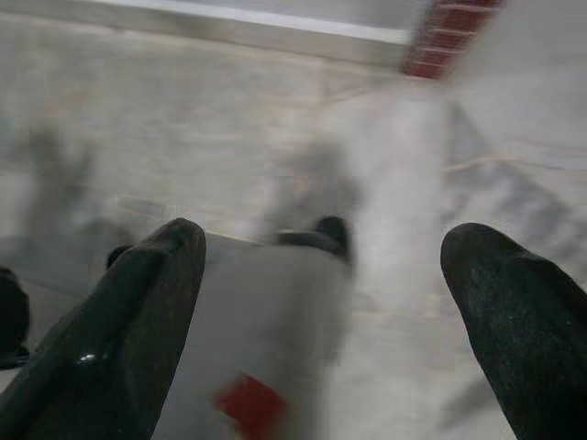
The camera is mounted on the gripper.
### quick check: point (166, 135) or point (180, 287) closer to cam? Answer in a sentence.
Comparing how far point (166, 135) and point (180, 287) are from the camera, the nearer is point (180, 287).

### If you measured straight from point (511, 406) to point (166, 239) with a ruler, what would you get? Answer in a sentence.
The direct distance between point (511, 406) and point (166, 239) works out to 7.8 cm.

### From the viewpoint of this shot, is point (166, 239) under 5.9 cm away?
No

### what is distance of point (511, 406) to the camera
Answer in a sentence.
The distance between the camera and point (511, 406) comes out to 7.3 cm.

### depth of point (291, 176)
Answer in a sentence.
Seen from the camera, point (291, 176) lies at a depth of 62.6 cm.

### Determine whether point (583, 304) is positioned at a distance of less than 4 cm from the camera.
No

